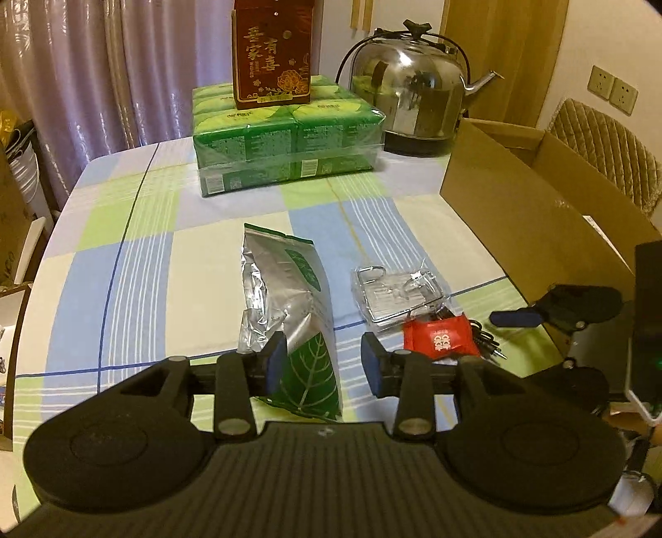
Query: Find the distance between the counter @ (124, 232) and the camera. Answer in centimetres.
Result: It's about 33 cm away.
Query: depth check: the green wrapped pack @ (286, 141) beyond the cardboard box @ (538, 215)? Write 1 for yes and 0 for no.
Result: 1
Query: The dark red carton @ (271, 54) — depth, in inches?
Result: 13 in, roughly.
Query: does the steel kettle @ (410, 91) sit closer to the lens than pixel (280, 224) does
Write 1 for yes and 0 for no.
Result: 0
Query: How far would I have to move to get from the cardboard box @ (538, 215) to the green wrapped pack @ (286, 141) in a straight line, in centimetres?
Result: ~31 cm
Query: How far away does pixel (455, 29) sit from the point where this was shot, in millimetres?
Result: I'd estimate 500 mm.
